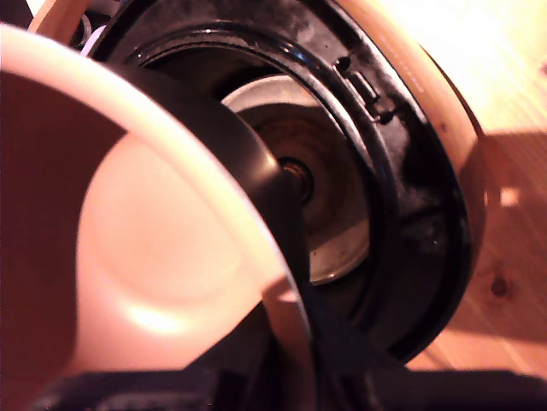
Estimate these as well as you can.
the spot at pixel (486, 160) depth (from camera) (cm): 30.6
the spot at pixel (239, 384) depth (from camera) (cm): 6.9
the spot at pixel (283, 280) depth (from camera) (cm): 8.8
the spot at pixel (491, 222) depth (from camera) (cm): 31.6
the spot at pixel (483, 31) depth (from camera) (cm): 28.4
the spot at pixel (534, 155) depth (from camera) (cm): 29.1
